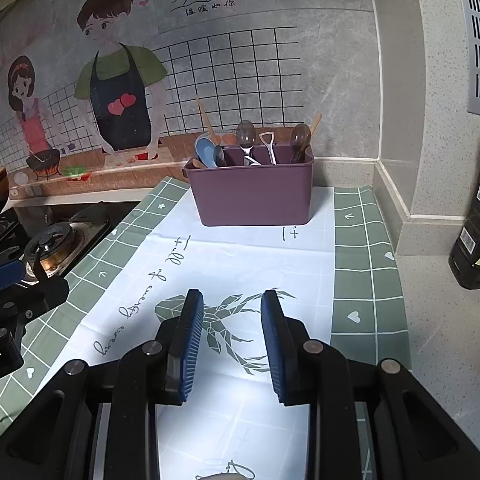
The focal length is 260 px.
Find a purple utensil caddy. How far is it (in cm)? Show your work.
Pixel: (264, 194)
Opposite edges: (190, 184), (312, 184)
Apparent size = 312 − 190 = 122 px
True size ≈ 18.2 cm
Depth = focal length × true size ÷ apparent size = 260 × 18.2 ÷ 122 = 38.8 cm
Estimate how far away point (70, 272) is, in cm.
35.6
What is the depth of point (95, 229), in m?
0.469
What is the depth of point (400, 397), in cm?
4.9
